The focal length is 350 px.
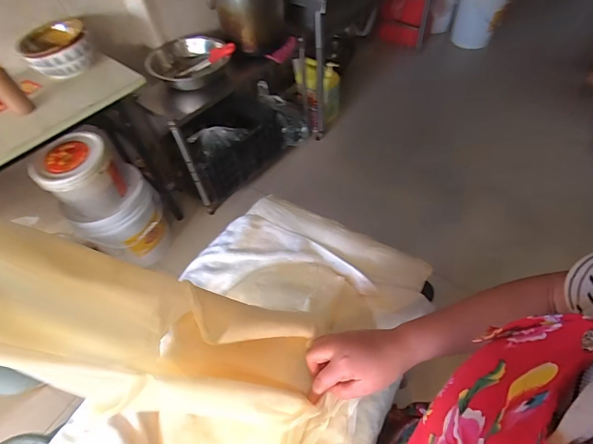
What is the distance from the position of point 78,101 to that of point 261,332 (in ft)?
4.097

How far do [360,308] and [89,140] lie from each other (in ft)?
3.864

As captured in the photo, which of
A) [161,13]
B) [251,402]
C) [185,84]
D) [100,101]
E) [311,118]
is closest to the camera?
[251,402]

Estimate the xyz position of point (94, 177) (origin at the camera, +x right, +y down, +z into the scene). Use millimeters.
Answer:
(-698, -153, 1223)

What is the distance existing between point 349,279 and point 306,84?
5.764 feet

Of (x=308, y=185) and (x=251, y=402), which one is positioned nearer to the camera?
(x=251, y=402)

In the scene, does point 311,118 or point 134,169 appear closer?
point 134,169

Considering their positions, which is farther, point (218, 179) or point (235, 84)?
point (235, 84)

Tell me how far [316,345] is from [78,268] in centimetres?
28.3

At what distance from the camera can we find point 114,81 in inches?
49.94

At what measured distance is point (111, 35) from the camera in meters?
1.400

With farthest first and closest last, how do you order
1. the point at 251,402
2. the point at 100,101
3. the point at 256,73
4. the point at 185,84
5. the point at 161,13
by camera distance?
the point at 256,73 > the point at 161,13 > the point at 185,84 > the point at 100,101 > the point at 251,402

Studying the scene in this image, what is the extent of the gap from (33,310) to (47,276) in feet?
0.113

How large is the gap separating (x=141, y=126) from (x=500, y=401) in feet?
5.432

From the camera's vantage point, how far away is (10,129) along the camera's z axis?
1.209 metres

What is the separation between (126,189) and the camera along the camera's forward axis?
1378mm

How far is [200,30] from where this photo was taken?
1689 mm

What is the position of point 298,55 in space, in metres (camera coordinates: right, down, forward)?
(0.017, -0.992, 2.072)

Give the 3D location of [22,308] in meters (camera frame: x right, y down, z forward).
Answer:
(-0.229, 0.072, 0.297)

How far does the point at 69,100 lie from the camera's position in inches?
49.71

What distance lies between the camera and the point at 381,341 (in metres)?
0.432

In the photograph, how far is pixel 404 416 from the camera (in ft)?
1.621

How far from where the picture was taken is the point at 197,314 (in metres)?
0.389
